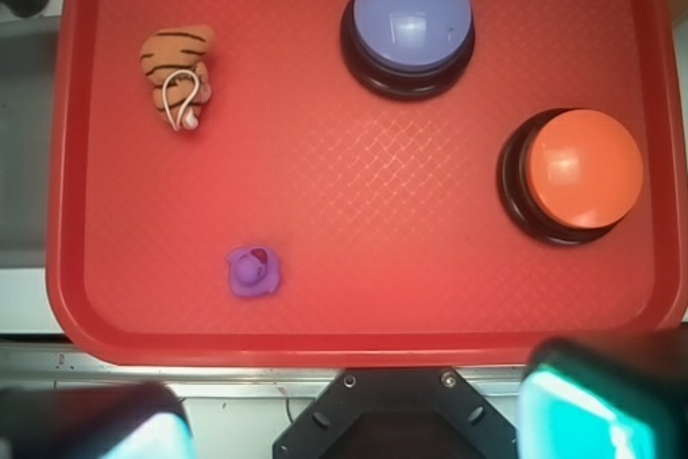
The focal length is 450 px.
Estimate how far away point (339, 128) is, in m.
0.290
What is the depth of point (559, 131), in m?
0.252
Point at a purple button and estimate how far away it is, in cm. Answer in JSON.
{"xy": [413, 7], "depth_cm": 25.8}
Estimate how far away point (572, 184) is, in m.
0.251
